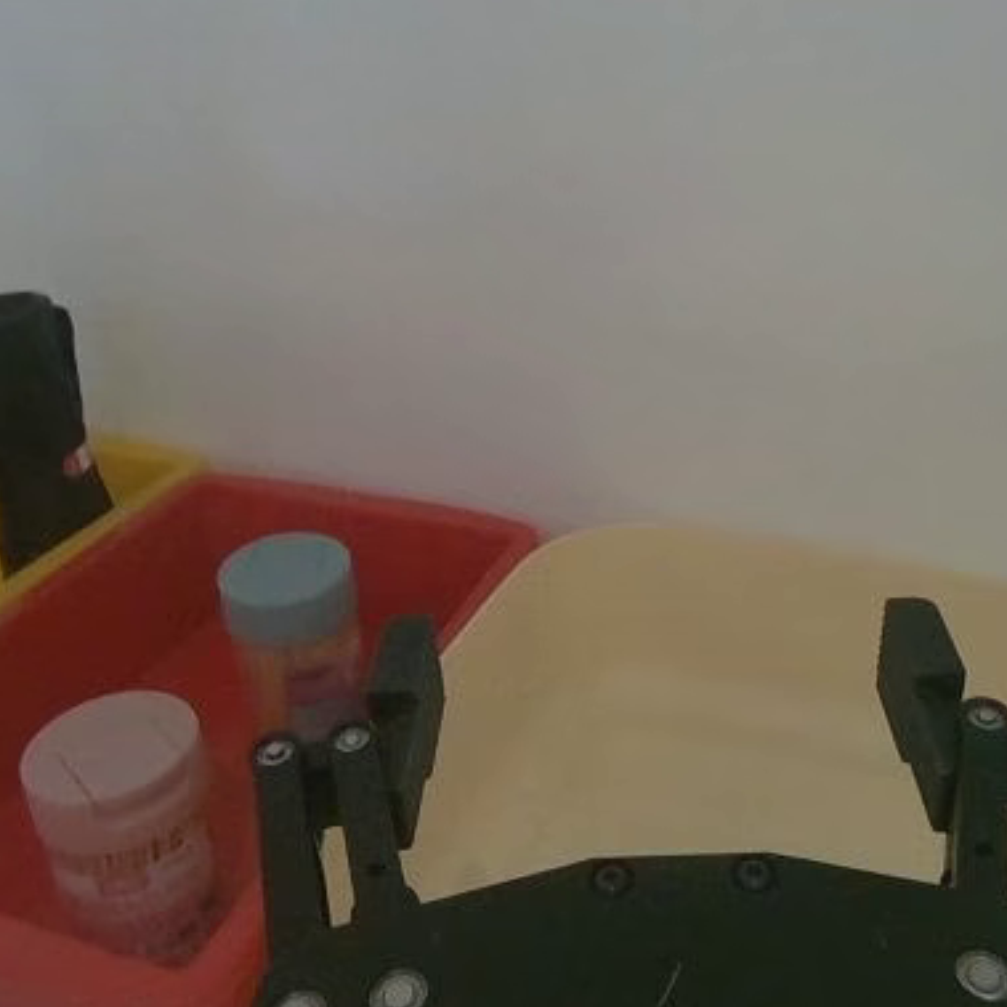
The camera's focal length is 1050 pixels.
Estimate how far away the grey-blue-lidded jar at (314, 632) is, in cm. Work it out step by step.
Real span ≈ 4.2 cm
Endpoints: (241, 645), (356, 626)
Span in pixels = √((356 − 241)² + (645 − 626)²) = 117 px
Distance from the camera = focal length × real span ÷ span in pixels = 1050 × 4.2 ÷ 117 = 37.7 cm
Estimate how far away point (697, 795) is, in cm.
39.8
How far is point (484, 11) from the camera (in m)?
0.39
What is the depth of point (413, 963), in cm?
11.0
